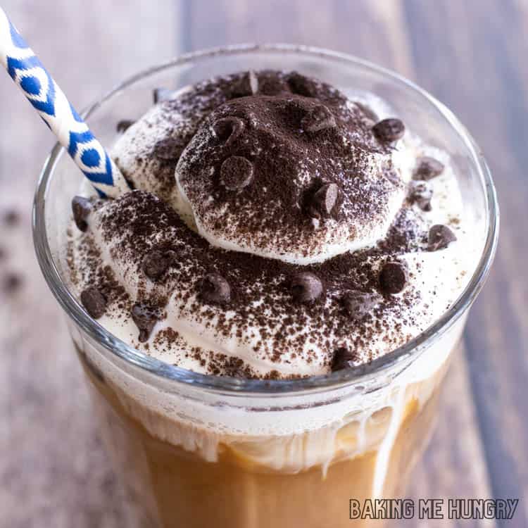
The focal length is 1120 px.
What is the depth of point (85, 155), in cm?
21.6
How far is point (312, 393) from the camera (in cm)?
18.9
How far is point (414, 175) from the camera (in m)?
0.232
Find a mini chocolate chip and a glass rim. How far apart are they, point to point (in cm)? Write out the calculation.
Mini chocolate chip: pixel (144, 319), depth ~ 19.9 cm
Glass rim: pixel (272, 385), depth ~ 18.7 cm
Gap in the image plane ~ 2.5 cm
Depth gap = 19.9 - 18.7 = 1.2 cm
Total distance = sqrt(gap in the image plane**2 + depth gap**2) = sqrt(2.5**2 + 1.2**2) = 2.8 cm
